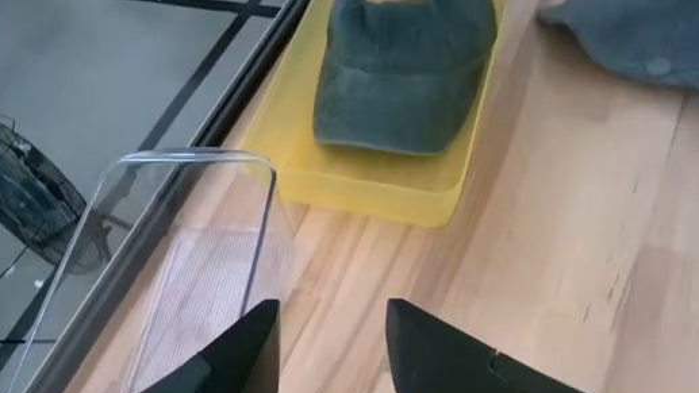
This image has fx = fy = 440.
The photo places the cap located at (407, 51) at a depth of 33 cm.
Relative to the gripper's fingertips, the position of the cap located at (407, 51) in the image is higher.
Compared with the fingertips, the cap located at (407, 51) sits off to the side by 7 cm right.
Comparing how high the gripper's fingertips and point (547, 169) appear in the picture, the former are lower.
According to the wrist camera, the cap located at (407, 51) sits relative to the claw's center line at 8 cm up.
